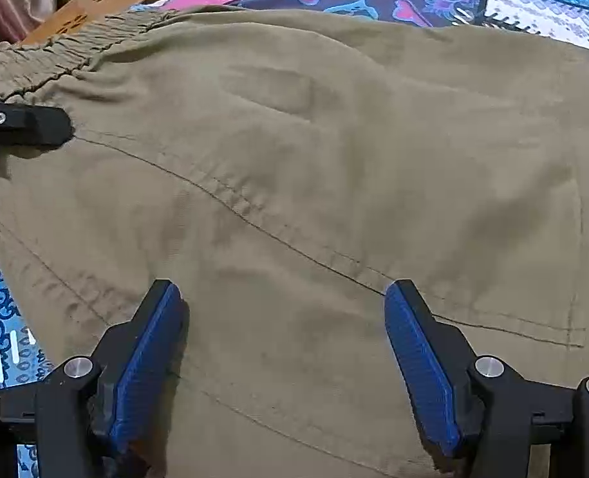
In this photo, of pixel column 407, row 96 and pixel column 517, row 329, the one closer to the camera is pixel column 517, row 329.
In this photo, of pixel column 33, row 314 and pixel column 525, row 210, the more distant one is pixel column 525, row 210.
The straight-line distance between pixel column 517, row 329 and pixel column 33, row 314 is 160mm.
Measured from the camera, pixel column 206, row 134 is 157mm away.
